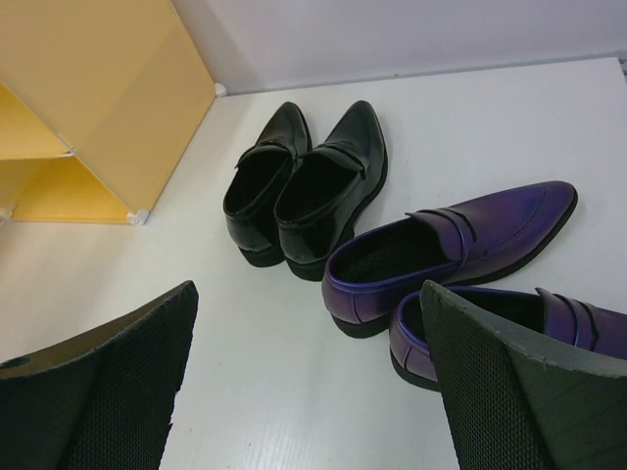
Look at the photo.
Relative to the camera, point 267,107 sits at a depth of 739 mm.
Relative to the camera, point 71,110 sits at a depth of 501 mm.
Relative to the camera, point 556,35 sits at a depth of 596 mm.
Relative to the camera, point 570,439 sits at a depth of 63 mm.
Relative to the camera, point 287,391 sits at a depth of 415 mm.
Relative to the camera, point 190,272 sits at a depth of 547 mm.
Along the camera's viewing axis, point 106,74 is 551 mm out.
